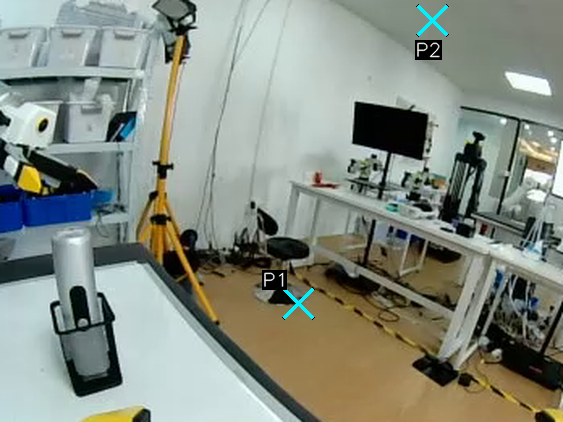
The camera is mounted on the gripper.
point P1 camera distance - 225 centimetres
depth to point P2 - 298 centimetres
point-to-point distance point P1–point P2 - 314 centimetres
